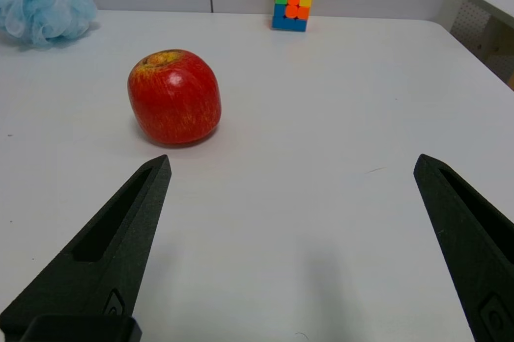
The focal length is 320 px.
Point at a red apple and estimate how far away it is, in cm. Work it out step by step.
Location: (174, 97)
Opposite edges: (164, 50), (185, 145)
Span in pixels = sqrt((185 - 164)^2 + (145 - 50)^2) = 97 px
Physical span ≈ 8.1 cm
Distance = focal length * physical span / span in pixels = 320 * 8.1 / 97 = 26.7 cm
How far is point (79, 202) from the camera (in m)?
0.239
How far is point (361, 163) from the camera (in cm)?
27.8
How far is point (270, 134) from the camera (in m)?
0.305
